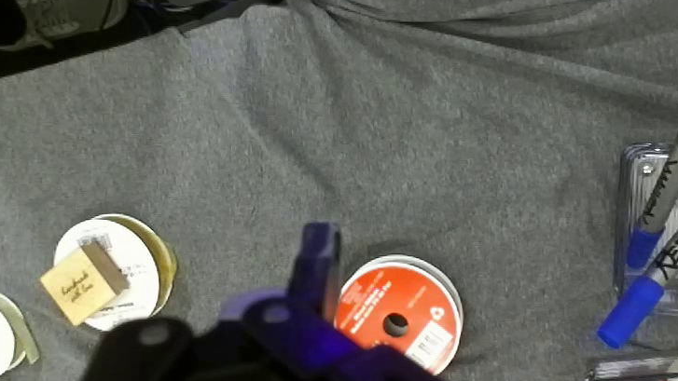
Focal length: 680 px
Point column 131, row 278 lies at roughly 59.7 centimetres from the camera.
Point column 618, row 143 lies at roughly 48.5 centimetres from the camera.
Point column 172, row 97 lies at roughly 57.9 centimetres from the camera.
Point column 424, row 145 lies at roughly 52.6 centimetres from the camera.
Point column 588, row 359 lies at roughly 51.9 centimetres from the camera.
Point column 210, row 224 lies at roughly 58.8 centimetres from the camera.
